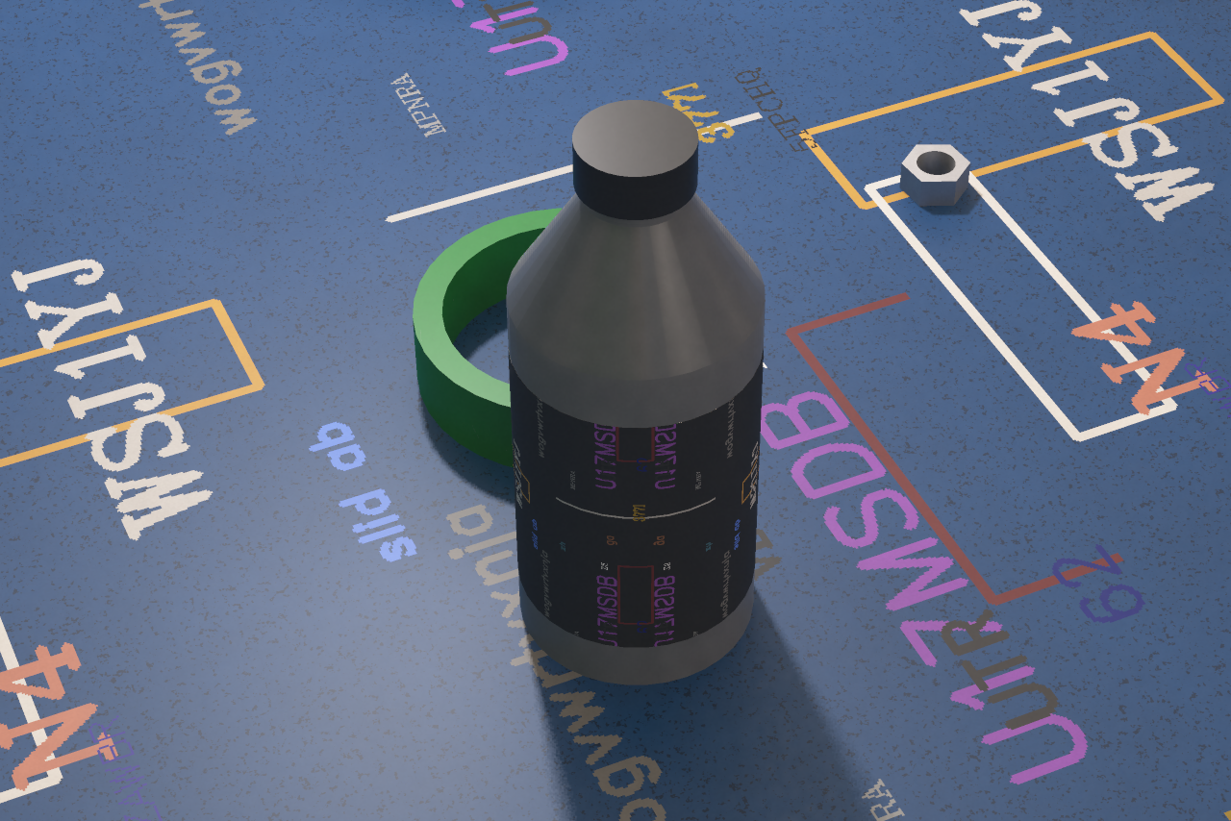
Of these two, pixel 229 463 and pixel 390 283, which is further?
pixel 390 283

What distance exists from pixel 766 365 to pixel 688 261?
0.571 ft

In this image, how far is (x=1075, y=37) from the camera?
95.1 centimetres

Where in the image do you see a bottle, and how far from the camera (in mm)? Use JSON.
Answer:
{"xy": [636, 410], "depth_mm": 667}

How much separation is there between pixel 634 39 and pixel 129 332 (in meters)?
0.218

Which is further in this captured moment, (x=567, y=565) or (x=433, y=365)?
(x=433, y=365)

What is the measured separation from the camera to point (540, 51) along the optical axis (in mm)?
947

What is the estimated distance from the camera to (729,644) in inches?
29.21

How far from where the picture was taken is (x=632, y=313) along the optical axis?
65.6cm

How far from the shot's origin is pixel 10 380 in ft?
2.709

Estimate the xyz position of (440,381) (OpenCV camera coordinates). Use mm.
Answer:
(-51, -8, 794)

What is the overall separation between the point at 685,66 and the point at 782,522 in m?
0.221

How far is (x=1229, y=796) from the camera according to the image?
70.6 cm

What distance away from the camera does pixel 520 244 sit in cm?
84.0

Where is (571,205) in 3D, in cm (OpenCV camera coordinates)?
(-1.1, -5.0, 66.5)

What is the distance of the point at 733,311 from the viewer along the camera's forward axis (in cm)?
66.7

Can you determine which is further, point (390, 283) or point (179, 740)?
point (390, 283)

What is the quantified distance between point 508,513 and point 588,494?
9.7 cm
